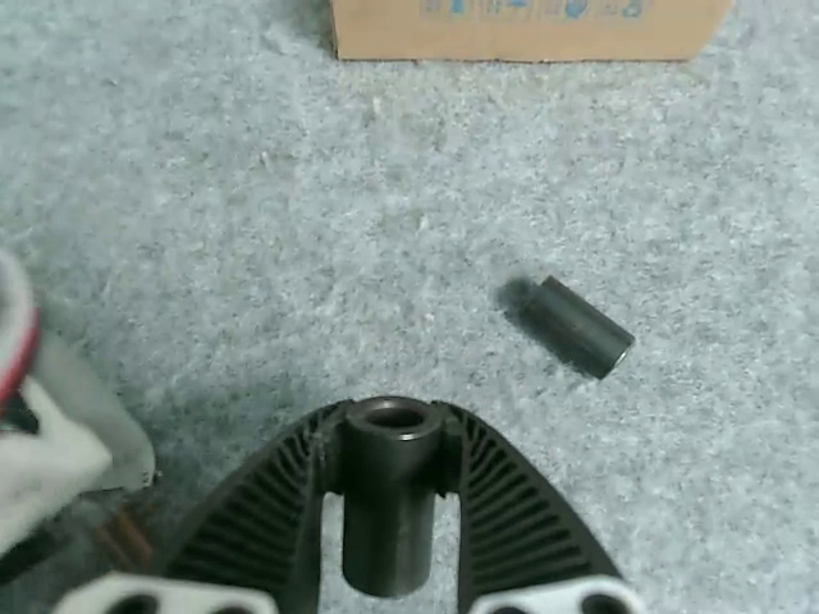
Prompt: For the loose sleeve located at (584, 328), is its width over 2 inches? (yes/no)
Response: No

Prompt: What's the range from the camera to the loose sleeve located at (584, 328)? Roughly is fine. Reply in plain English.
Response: 7 inches from the camera.

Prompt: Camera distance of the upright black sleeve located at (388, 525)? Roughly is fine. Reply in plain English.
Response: Around 4 inches.

